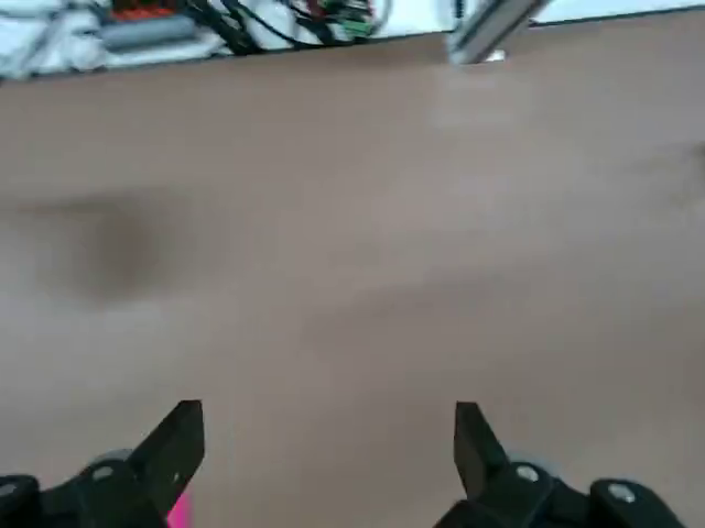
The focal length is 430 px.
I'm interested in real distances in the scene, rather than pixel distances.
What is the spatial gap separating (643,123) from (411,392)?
1.574 feet

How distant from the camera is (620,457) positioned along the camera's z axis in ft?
1.854

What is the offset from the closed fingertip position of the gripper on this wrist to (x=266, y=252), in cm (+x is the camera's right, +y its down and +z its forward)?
(-9.1, -7.1, 32.6)

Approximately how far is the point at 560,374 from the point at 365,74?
17.68 inches

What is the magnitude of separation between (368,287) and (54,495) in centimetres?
41.6

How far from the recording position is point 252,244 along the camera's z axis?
480 mm

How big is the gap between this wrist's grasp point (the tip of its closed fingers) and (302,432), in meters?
0.362

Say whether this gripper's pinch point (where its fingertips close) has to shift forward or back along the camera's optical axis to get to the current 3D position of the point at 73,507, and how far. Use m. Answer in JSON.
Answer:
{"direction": "back", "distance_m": 0.067}

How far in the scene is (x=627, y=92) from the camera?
0.572m

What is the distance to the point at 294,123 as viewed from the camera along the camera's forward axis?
19.25 inches

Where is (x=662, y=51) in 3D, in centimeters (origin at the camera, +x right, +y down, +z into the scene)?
(42.3, -30.2, 58.3)

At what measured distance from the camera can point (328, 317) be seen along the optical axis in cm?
49.5

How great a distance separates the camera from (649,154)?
57.7 centimetres

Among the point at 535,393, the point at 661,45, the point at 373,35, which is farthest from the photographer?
the point at 661,45

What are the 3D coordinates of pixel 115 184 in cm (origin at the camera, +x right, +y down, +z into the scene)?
(-25.6, -9.2, 45.4)

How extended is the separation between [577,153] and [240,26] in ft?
1.456

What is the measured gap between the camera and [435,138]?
0.520 m

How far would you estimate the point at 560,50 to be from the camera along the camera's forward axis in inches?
21.80

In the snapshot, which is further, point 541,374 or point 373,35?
point 541,374

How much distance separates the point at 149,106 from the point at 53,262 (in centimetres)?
19.4

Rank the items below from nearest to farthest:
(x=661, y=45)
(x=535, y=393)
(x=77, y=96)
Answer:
1. (x=77, y=96)
2. (x=535, y=393)
3. (x=661, y=45)

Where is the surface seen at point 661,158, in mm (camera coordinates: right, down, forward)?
(421, -153, 581)

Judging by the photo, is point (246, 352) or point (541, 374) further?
point (541, 374)

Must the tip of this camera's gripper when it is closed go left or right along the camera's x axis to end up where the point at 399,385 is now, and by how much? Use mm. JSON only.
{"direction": "right", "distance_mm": 62}

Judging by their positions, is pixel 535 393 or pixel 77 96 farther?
pixel 535 393

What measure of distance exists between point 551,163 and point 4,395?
26.66 inches

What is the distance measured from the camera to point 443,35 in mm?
523
